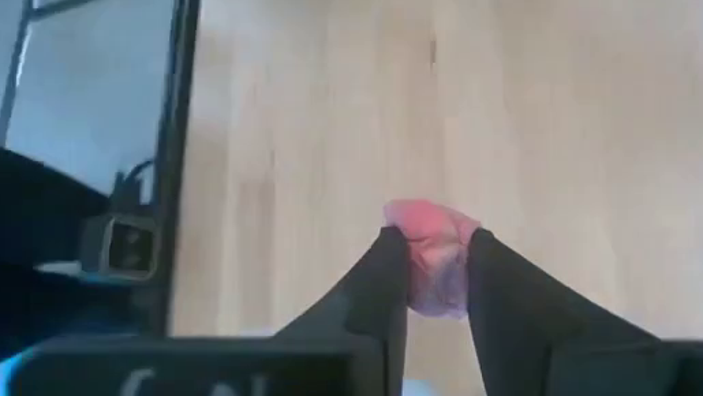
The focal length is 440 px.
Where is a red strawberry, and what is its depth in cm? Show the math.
Position in the image: (427, 250)
Edges: (417, 311), (434, 203)
Size in the image = sqrt((434 - 417)**2 + (311 - 203)**2) = 109 px
True size ~ 2.9 cm
Distance from the camera = focal length * true size / size in the image = 440 * 2.9 / 109 = 11.7 cm
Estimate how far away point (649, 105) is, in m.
0.285
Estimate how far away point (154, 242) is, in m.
0.351
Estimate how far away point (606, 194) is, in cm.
27.7
